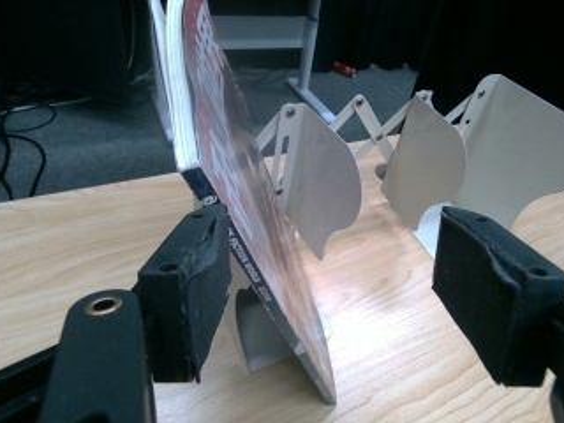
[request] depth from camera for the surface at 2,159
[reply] about 56.4 inches
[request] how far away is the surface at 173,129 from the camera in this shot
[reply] about 4.7 inches
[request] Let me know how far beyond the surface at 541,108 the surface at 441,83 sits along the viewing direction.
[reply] about 44.3 inches
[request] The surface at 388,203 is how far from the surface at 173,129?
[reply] about 16.1 inches
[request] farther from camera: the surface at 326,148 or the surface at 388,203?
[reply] the surface at 388,203
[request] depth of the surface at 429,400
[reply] about 12.3 inches
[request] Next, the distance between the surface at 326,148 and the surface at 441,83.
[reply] about 54.8 inches
